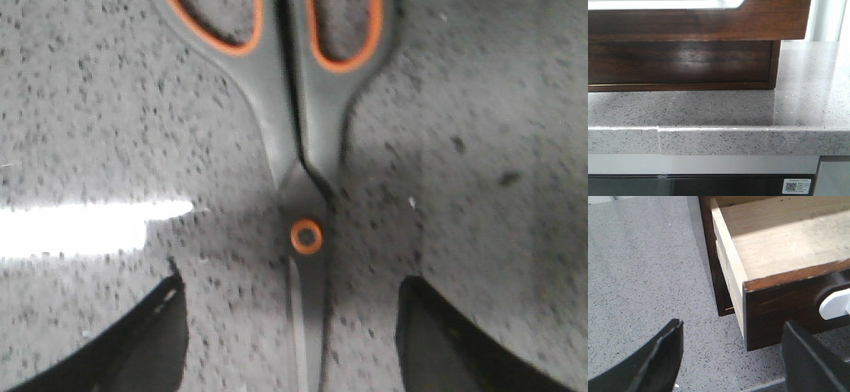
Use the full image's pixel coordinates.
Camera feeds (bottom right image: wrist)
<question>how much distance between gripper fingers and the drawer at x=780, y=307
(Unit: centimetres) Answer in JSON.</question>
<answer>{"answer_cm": 6.4}</answer>
